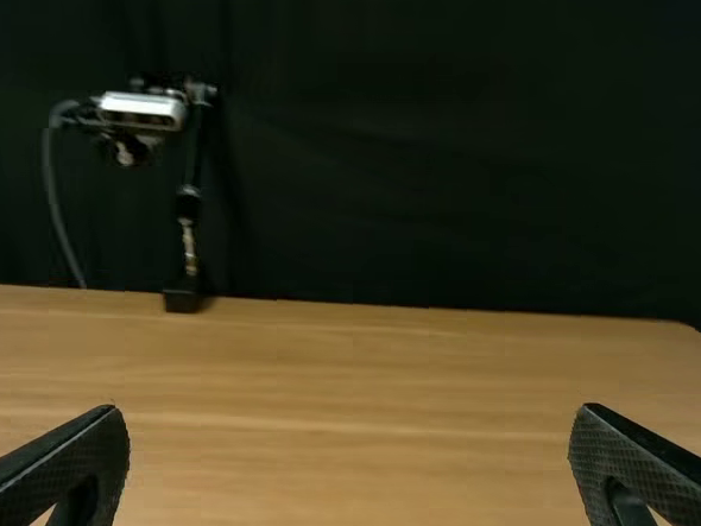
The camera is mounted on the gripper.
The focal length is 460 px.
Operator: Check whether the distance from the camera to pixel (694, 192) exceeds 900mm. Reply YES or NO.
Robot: NO
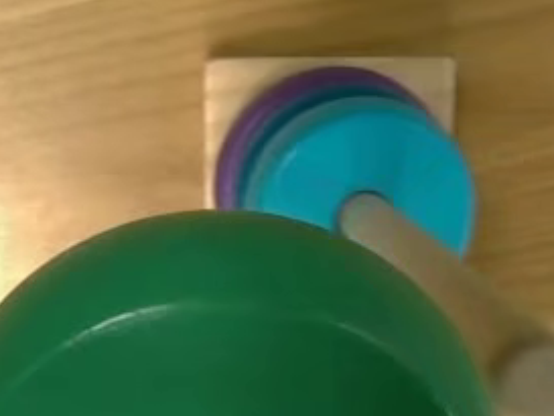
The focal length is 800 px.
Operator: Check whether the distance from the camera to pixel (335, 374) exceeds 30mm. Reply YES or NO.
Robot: YES
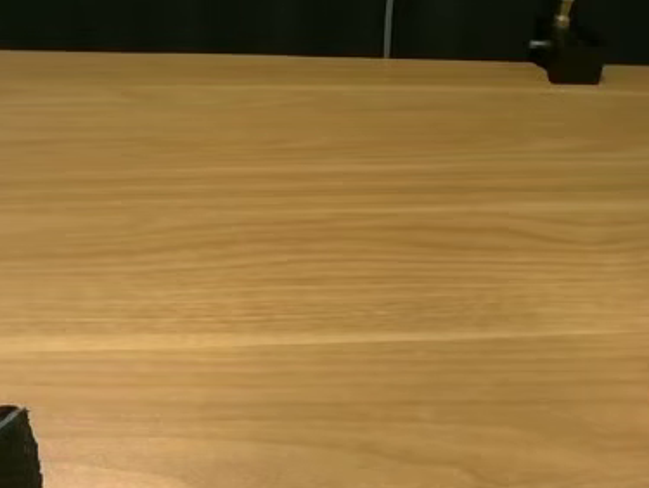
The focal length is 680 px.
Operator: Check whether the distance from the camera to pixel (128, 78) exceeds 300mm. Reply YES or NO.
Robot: YES
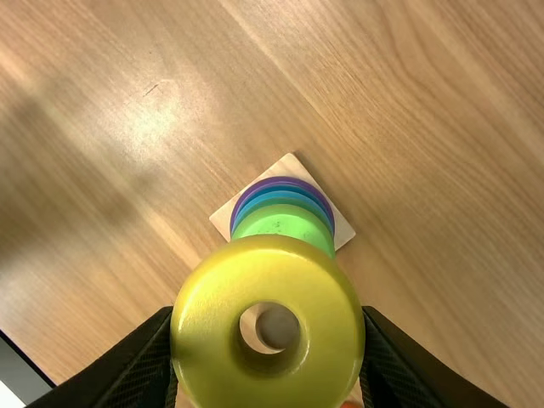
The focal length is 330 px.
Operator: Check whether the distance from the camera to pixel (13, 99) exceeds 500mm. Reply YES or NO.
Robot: NO
